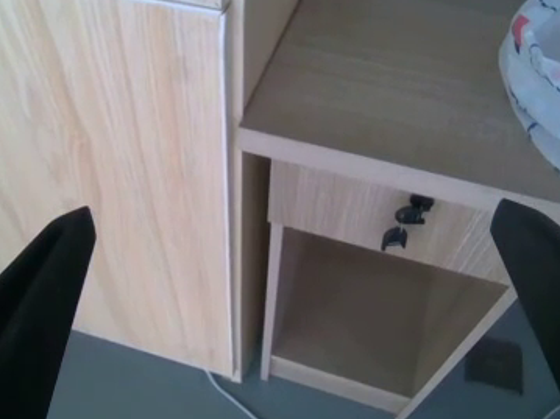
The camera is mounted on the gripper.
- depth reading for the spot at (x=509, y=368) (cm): 108.6
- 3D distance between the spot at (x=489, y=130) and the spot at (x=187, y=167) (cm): 28.8
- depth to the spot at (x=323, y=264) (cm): 105.7
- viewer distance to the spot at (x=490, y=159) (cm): 46.5
